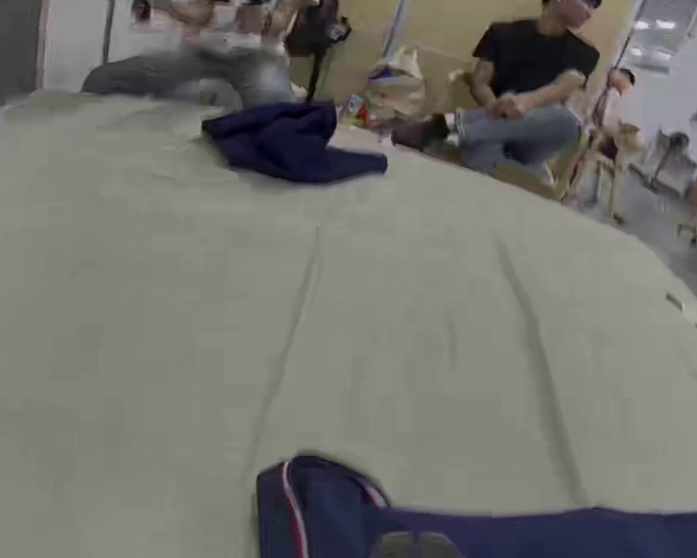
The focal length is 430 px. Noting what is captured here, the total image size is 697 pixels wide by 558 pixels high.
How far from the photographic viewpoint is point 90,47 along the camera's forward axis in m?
1.36

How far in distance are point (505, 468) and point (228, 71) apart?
4.484 feet

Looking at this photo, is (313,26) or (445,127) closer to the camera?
(445,127)

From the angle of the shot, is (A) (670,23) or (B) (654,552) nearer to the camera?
(B) (654,552)

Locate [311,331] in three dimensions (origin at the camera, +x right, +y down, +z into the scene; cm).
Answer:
(-3.7, 5.1, 42.3)

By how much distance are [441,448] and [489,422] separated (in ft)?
0.21

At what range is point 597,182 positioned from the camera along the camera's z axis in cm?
333.6

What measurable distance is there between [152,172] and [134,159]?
7.9 cm

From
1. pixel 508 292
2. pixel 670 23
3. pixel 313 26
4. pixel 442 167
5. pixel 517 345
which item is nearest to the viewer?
pixel 517 345

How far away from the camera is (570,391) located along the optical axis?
16.77 inches

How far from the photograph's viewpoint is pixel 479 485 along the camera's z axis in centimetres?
30.3

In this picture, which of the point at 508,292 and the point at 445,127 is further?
the point at 445,127

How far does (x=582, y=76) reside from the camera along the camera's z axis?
1.40m

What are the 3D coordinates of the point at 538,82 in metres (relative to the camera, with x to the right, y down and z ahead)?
(0.696, -0.792, 1.474)

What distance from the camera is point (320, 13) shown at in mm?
1619

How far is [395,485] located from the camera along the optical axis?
0.29 m

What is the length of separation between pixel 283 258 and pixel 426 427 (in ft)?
0.90

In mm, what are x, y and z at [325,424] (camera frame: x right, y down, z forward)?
(-20, 114, 330)

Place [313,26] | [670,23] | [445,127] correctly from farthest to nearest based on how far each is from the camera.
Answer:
[670,23] > [313,26] > [445,127]

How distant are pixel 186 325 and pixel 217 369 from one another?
0.07m

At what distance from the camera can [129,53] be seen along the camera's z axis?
157.0cm

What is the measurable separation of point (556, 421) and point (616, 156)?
3.24 meters

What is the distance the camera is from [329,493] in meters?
0.27
